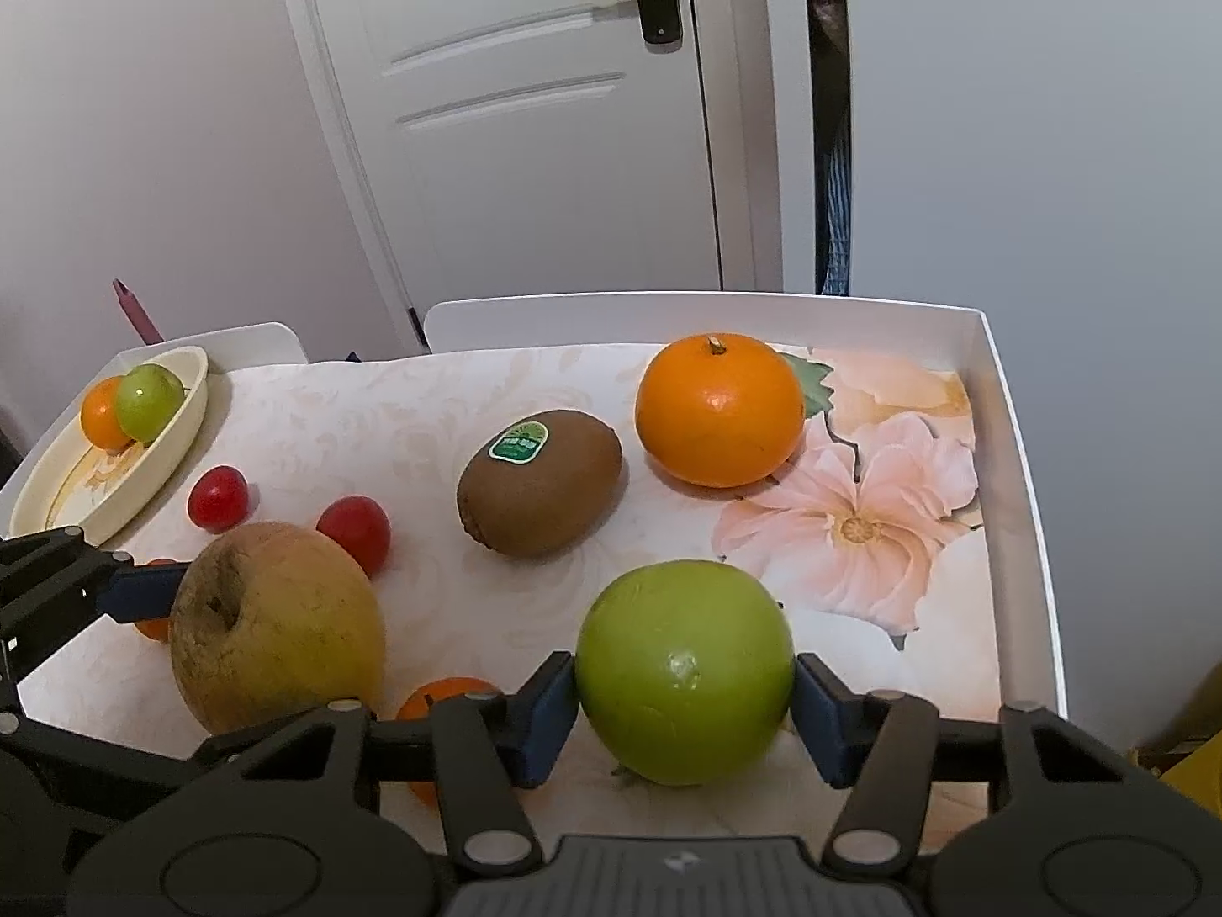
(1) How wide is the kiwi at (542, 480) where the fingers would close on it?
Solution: 6.0 cm.
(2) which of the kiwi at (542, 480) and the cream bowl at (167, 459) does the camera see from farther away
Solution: The cream bowl.
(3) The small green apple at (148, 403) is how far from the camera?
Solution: 28.8 cm.
